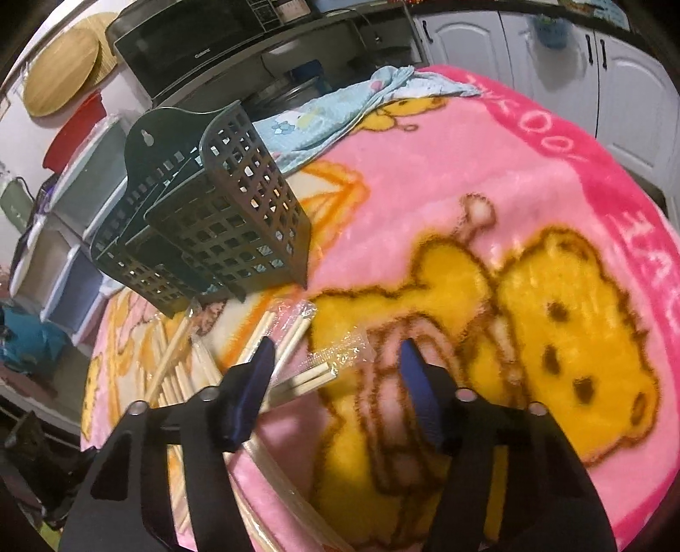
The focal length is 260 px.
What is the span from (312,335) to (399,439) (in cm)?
8.1

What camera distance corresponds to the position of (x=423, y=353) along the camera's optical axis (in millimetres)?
126

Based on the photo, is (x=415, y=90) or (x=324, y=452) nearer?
(x=324, y=452)

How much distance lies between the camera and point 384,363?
0.131 m

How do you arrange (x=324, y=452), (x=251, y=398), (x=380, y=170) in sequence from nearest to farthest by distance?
(x=251, y=398) < (x=324, y=452) < (x=380, y=170)

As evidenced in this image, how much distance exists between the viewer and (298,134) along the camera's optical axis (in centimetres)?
31.6

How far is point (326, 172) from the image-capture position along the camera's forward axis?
257 mm

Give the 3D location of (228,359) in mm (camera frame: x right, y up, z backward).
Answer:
(-80, -59, -173)

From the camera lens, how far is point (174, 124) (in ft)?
0.463

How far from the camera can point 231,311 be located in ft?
0.652

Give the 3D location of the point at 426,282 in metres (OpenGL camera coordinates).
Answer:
(0.052, -0.002, -0.147)

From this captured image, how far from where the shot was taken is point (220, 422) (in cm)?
6.6

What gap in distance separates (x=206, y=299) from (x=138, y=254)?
0.074 m

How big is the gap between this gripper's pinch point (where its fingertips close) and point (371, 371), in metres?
0.021

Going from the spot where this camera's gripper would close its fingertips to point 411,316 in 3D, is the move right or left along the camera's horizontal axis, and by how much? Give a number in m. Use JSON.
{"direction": "right", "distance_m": 0.040}

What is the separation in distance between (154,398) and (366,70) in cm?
132.4

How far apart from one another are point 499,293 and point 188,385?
0.743ft

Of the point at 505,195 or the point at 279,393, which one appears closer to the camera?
the point at 279,393

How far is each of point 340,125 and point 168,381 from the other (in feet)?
1.122

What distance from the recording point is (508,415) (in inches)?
2.55

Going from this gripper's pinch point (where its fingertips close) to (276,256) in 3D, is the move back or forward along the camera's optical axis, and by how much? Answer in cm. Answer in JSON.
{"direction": "forward", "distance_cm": 3.2}

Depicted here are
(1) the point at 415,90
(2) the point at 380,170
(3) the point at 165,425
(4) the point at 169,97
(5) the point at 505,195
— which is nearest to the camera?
(3) the point at 165,425

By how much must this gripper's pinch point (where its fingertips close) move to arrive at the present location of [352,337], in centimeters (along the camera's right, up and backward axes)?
(0.8, 0.3, -1.7)

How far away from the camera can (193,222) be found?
135 millimetres

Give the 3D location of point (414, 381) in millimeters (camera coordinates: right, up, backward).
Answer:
(30, -40, -94)

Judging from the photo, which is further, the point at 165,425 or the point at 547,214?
the point at 547,214

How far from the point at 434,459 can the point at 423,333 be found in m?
0.067
